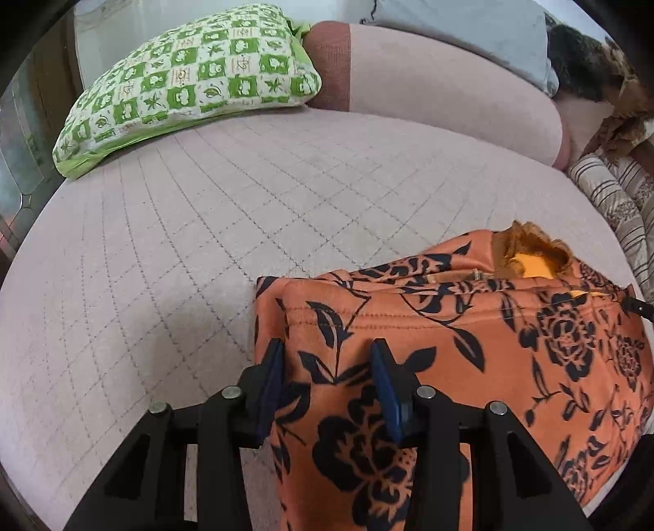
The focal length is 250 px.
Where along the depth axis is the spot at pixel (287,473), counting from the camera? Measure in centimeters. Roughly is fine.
Approximately 9 cm
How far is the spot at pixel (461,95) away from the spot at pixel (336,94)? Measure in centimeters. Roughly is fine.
Approximately 29 cm
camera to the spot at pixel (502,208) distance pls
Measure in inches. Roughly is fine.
Approximately 11 in
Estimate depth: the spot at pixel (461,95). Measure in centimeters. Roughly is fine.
Approximately 39 cm
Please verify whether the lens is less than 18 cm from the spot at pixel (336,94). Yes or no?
No
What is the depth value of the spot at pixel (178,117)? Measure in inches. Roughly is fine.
Approximately 11 in
